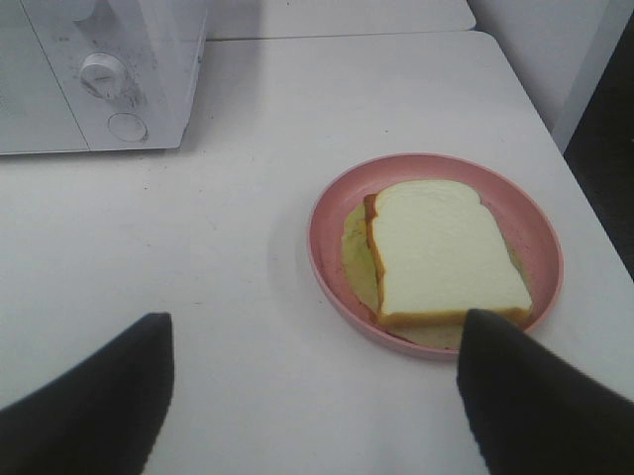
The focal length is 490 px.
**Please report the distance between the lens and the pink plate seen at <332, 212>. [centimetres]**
Around 44.9 centimeters.

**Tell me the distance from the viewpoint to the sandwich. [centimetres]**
Around 37.8 centimeters.

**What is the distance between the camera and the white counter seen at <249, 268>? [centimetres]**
Around 42.8 centimeters.

